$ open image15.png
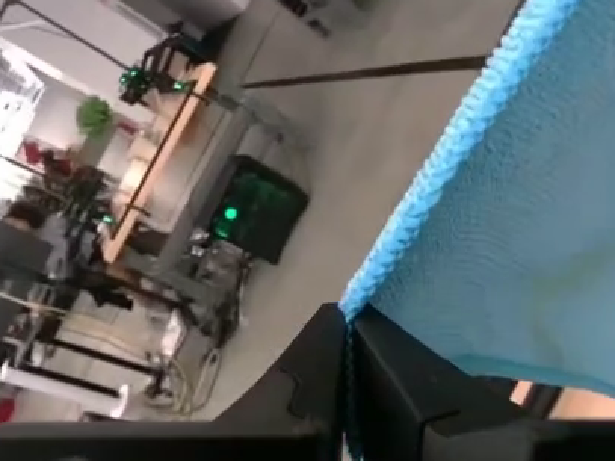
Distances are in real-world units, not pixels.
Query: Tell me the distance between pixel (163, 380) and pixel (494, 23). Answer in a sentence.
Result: Measured in 3D, the distance from pixel (163, 380) to pixel (494, 23) is 2.90 m.
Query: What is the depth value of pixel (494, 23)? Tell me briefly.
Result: Measured from the camera, pixel (494, 23) is 2.25 m away.
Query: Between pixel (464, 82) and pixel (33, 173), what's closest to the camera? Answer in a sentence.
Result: Measured from the camera, the closer of pixel (464, 82) and pixel (33, 173) is pixel (464, 82).
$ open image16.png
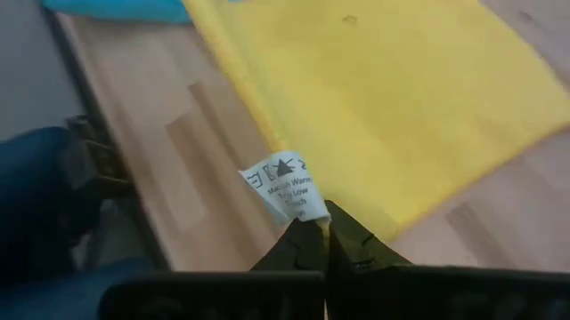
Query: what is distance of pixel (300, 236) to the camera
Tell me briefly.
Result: Looking through the camera, pixel (300, 236) is about 0.07 m away.
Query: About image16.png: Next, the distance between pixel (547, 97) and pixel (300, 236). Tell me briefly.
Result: As the crow flies, pixel (547, 97) to pixel (300, 236) is 0.30 m.
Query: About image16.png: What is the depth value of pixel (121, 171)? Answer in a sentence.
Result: From where the picture was taken, pixel (121, 171) is about 0.28 m away.
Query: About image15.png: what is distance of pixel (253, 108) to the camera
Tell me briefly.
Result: From the lens, pixel (253, 108) is about 2.96 m away.
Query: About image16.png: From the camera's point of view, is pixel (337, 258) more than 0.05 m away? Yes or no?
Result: yes
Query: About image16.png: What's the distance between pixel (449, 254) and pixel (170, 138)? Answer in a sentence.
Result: Measured in 3D, the distance from pixel (449, 254) to pixel (170, 138) is 0.28 m.
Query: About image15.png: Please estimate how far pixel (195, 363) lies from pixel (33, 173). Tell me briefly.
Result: Going straight from pixel (195, 363) to pixel (33, 173) covers 1.73 m.
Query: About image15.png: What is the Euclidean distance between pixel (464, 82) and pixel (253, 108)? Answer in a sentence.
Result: Measured in 3D, the distance from pixel (464, 82) to pixel (253, 108) is 1.26 m.
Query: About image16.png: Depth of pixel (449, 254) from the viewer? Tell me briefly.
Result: From the lens, pixel (449, 254) is about 0.24 m away.
